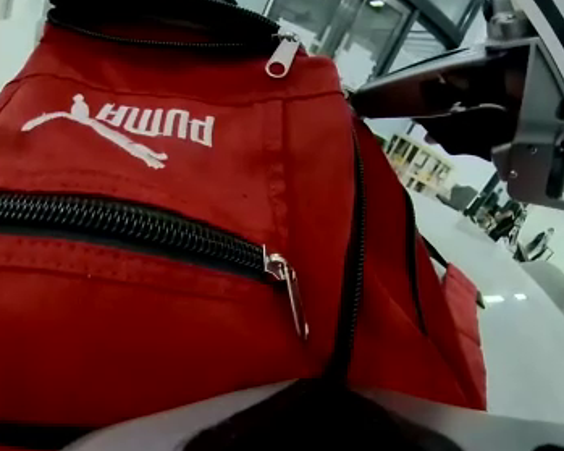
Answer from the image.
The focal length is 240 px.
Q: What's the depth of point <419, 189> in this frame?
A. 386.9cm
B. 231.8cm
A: B. 231.8cm
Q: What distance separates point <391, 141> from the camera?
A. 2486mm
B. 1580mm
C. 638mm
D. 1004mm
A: A. 2486mm
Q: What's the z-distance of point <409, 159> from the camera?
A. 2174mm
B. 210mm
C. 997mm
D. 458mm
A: A. 2174mm
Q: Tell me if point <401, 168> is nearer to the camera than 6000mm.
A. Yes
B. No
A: A. Yes
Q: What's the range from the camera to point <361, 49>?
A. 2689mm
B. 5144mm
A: A. 2689mm
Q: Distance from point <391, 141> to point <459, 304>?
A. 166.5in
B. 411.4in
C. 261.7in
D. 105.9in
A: D. 105.9in
